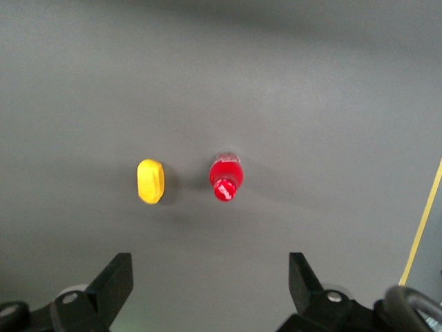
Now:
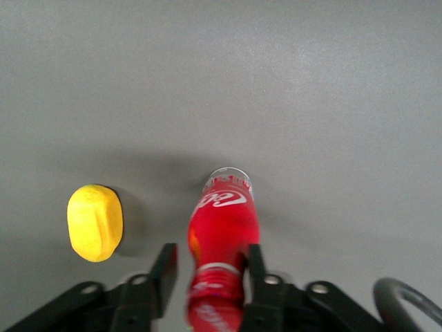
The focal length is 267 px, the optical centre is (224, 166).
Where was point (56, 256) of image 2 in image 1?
[122, 204]
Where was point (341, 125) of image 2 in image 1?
[292, 126]
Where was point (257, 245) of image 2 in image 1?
on the gripper
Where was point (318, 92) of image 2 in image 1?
[278, 108]
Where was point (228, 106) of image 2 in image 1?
[227, 115]
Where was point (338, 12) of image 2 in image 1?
[288, 64]
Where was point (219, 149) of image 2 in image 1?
[222, 139]
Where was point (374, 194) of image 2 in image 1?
[312, 167]
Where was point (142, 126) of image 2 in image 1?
[178, 125]
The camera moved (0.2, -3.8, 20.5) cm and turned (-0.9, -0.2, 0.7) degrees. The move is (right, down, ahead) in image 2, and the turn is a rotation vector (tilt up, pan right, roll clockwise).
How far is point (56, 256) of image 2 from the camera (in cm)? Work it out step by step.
Same point in image 1: (122, 204)
Lens distortion: small
Corrected for the turn = (122, 204) rotated by (0.9, 0.2, -0.7) degrees = (124, 201)
Parallax in x = 124 − 56 = 68 px
Pixels from centre = 124 − 224 = -100 px
Depth = (focal length × move right − pixels from centre × move ahead) / parallax = (267 × 0.2 − (-100) × 20.5) / 68 = (53.4 − (-2050)) / 68 = 2103.4 / 68 = 30.9 cm
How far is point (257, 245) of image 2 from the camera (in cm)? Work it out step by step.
Same point in image 1: it moves with the camera, so can't triangulate
Estimated depth ≈ 14.2 cm
